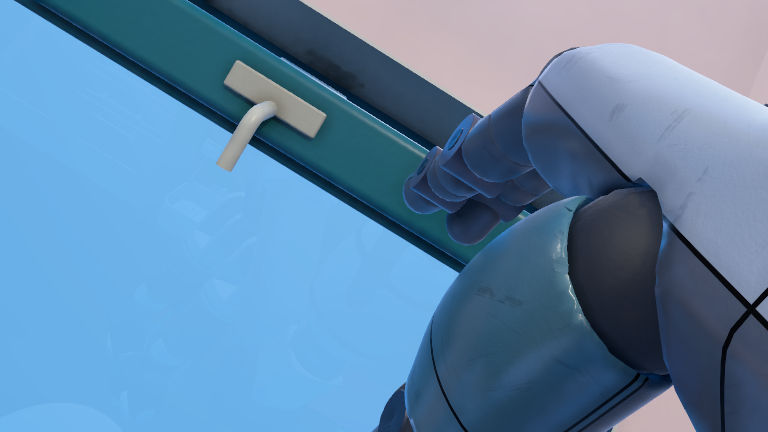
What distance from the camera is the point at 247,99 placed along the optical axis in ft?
0.992

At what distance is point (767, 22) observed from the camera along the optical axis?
454 mm

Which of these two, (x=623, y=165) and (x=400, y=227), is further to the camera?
(x=400, y=227)

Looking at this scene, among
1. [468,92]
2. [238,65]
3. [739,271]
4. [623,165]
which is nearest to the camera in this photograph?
[739,271]

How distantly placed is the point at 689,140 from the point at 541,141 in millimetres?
44

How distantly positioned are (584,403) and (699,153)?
42 mm

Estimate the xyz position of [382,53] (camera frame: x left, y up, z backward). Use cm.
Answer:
(0.1, 10.3, -38.5)

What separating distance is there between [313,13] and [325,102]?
11.2cm

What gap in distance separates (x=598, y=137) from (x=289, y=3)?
0.321m

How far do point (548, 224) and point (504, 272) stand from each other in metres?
0.011

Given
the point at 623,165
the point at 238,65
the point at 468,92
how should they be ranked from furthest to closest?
the point at 468,92, the point at 238,65, the point at 623,165

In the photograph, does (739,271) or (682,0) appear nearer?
(739,271)

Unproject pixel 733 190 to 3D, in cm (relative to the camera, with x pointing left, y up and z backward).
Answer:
(-4.7, 0.3, -8.1)

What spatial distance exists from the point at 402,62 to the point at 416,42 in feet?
0.059

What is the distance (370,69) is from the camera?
1.345ft

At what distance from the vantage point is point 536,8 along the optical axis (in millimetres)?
416

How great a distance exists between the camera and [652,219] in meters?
0.091

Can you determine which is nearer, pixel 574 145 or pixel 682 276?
pixel 682 276

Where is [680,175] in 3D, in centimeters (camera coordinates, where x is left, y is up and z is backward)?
(-4.4, 0.6, -9.0)

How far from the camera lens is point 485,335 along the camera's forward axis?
0.102m

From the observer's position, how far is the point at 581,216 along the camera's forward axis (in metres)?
0.100

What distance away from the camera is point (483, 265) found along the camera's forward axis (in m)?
0.108

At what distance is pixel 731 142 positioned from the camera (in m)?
0.087
